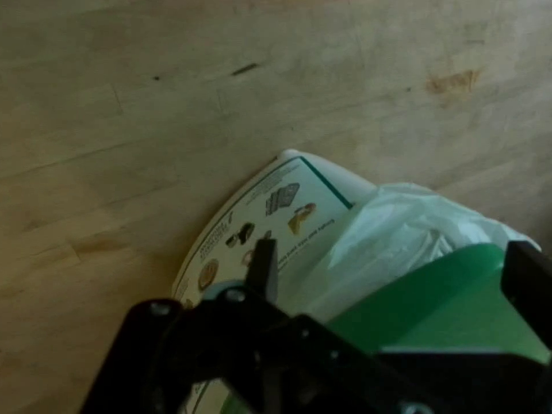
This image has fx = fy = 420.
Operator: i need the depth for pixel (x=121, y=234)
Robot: About 374 millimetres from the camera.
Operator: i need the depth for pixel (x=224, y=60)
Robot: About 325 millimetres from the camera.
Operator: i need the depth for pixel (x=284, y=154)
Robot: About 386 millimetres from the camera.
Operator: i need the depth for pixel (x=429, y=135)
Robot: About 442 millimetres from the camera.
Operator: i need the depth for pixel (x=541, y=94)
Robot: About 472 millimetres from the camera.
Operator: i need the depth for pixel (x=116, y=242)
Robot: About 377 millimetres from the camera.
